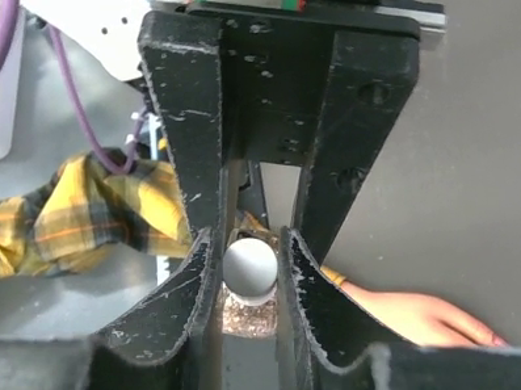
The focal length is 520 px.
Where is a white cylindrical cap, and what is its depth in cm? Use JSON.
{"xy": [251, 264], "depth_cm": 13.8}
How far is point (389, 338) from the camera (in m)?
0.077
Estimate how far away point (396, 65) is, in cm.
12.5
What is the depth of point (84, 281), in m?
0.580
